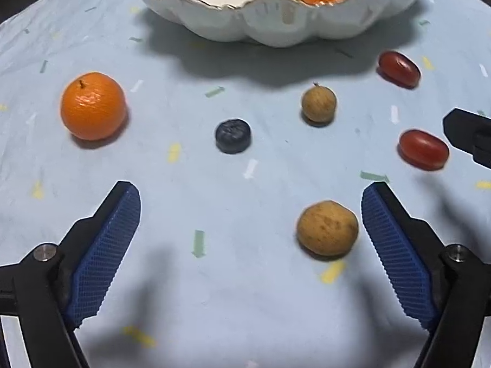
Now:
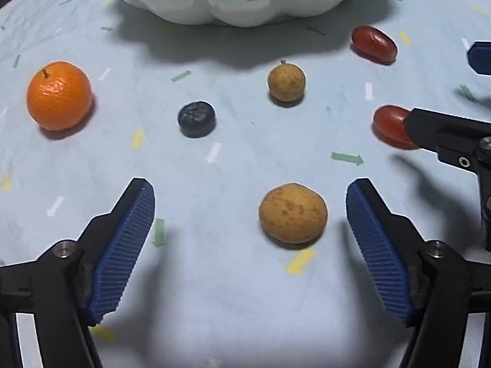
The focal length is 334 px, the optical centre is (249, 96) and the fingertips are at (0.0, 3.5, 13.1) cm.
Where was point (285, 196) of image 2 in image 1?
[323, 212]
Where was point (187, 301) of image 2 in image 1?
[225, 308]
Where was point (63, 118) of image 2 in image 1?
[98, 129]
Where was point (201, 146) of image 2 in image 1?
[238, 162]
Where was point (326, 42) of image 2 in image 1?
[354, 64]
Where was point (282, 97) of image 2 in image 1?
[314, 117]
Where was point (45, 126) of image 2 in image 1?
[80, 136]
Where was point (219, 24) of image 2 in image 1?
[251, 42]
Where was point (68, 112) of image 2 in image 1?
[103, 123]
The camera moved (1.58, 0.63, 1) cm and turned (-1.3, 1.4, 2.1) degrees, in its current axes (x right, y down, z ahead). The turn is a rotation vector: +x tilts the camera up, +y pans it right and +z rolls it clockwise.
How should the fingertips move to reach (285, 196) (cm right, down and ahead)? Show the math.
Same point in image 1: (323, 212)
Lens distortion: too large to triangulate
Estimated depth ≈ 12.6 cm
Right of the camera = (x - centre x) × depth / focal length = (285 - 249) × 12.6 / 334 = 1.4 cm
Down from the camera = (y - centre y) × depth / focal length = (196 - 96) × 12.6 / 334 = 3.8 cm
Offset = (right, down, depth) - fingertips = (1.4, 3.8, 12.6) - (0.0, 3.5, 13.1) = (1.4, 0.3, -0.5) cm
Between the fingers? yes
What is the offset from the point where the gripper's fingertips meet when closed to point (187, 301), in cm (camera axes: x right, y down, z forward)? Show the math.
Same point in image 1: (225, 308)
Lens distortion: too large to triangulate
Estimated depth ≈ 11.6 cm
Right of the camera ≈ -2.5 cm
Down from the camera ≈ 8.4 cm
Offset = (right, down, depth) - fingertips = (-2.5, 8.4, 11.6) - (0.0, 3.5, 13.1) = (-2.5, 4.9, -1.5) cm
Between the fingers? no
